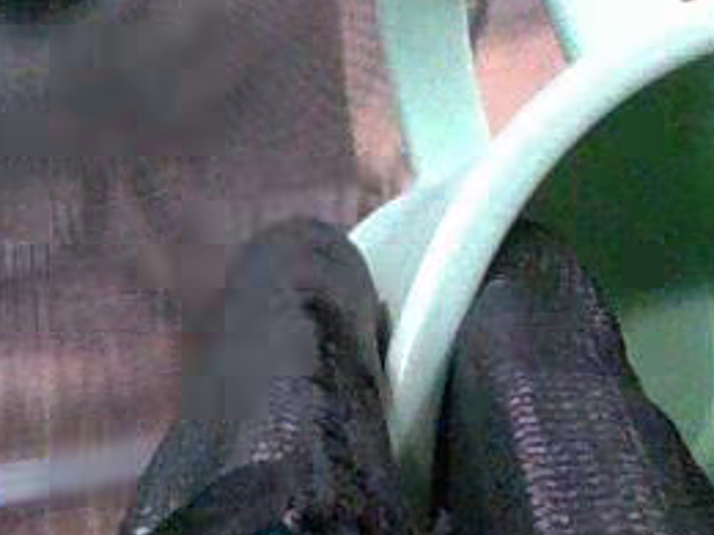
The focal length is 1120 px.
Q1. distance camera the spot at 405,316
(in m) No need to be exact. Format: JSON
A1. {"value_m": 0.07}

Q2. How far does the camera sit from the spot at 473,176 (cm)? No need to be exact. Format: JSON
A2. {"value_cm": 8}

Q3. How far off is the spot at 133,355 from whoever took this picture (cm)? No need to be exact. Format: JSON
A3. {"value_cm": 62}

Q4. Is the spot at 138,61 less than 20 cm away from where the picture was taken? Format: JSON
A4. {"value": false}

